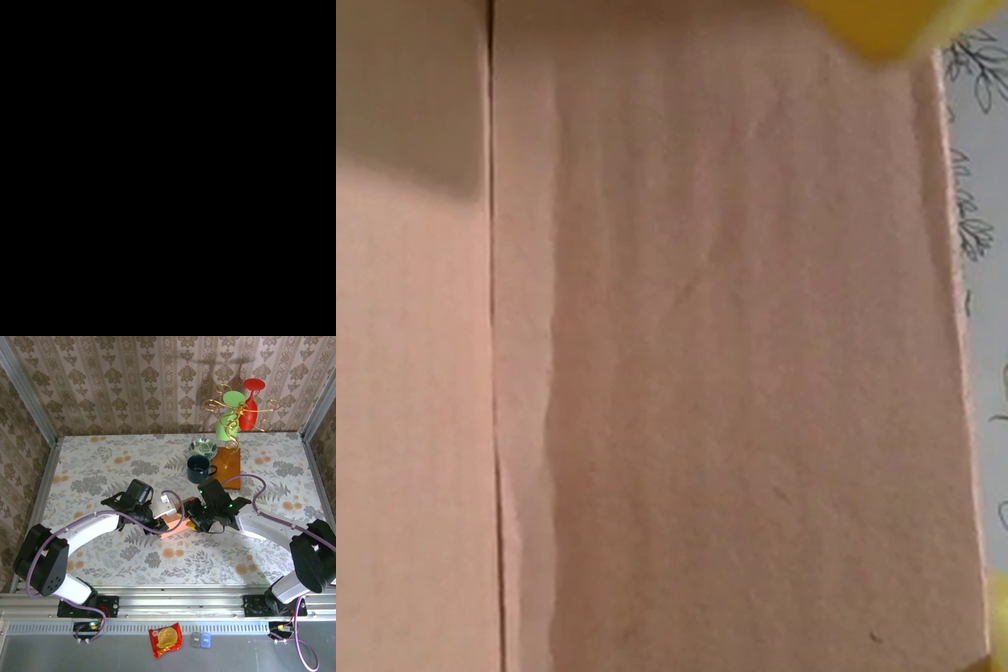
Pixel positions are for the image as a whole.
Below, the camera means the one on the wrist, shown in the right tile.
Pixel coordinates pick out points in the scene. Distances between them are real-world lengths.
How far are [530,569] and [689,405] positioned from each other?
1.6 cm

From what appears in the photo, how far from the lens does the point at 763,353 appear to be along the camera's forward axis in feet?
0.235

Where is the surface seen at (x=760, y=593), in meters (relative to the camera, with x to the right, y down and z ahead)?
(0.007, 0.019, 0.069)

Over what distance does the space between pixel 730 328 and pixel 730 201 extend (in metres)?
0.010

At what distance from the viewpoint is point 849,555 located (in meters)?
0.070

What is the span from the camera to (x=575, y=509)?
0.225ft

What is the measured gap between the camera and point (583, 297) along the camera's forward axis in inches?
2.79

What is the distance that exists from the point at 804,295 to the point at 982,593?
0.027 m

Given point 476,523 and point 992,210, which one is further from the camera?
point 992,210

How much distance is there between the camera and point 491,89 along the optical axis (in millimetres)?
73

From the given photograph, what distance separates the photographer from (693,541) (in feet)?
0.227

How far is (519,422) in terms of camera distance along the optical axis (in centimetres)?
6.9

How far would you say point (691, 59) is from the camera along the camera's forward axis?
75 mm

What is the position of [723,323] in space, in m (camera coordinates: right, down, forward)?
(0.004, -0.001, 0.072)

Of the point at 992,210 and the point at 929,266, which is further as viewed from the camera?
the point at 992,210

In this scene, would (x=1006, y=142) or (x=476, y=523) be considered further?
(x=1006, y=142)

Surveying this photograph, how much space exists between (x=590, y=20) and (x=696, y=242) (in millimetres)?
20
